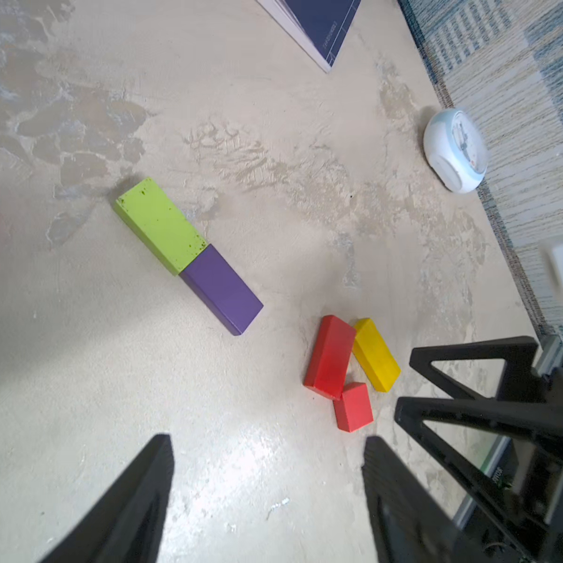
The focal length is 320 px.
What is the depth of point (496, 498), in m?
0.160
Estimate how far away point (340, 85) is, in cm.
37.9
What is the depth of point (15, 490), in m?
0.160
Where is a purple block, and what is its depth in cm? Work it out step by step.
Location: (218, 286)
Endpoints: (194, 259), (251, 321)
Apparent size = √((251 − 194)² + (321 − 259)²) = 84 px
Real size ≈ 5.9 cm
Distance from the camera = focal length × real size / apparent size = 320 × 5.9 / 84 = 22.5 cm
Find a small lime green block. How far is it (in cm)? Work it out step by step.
Location: (150, 214)
Endpoints: (142, 241), (179, 209)
Apparent size = √((179 − 142)² + (241 − 209)²) = 49 px
Real size ≈ 3.3 cm
Distance from the camera = focal length × real size / apparent size = 320 × 3.3 / 49 = 21.6 cm
